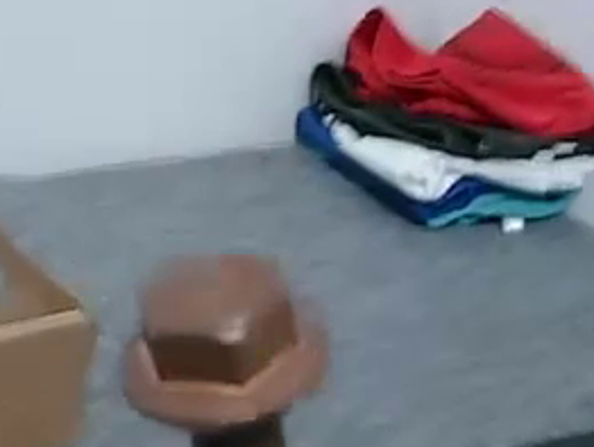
Prompt: what is distance of the surface at (427, 164) to the camera
Measure in inches. Return JSON.
Response: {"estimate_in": 25.8}

Prompt: what is distance of the bolt at (227, 348) to the camera
Measure in inches. Return JSON.
Response: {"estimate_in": 3.8}

Prompt: what is distance of the surface at (109, 187) to the camera
Measure in inches. Return JSON.
Response: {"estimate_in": 24.3}

Prompt: what is distance of the surface at (329, 21) to the camera
Measure in inches. Return JSON.
Response: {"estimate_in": 28.9}

